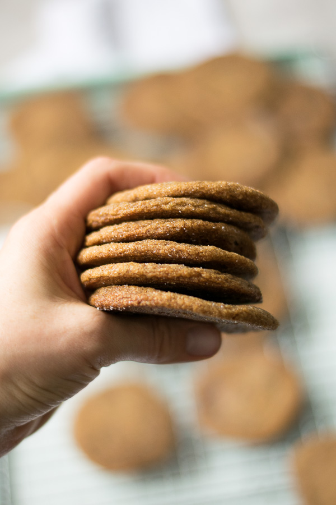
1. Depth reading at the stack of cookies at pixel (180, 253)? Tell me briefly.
Depth: 27.0 cm.
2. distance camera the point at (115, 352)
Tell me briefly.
Close to 28.8 cm.
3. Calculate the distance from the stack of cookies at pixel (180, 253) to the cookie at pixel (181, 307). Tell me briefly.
~2.5 cm
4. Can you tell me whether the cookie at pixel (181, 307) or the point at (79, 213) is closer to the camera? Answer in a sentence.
The cookie at pixel (181, 307) is the nearer one.
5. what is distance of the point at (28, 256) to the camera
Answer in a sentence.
I'd estimate 29.3 cm.
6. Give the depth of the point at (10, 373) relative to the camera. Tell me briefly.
Estimated at 27.8 cm.
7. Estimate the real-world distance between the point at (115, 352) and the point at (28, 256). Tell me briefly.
Best guess: 5.9 cm.
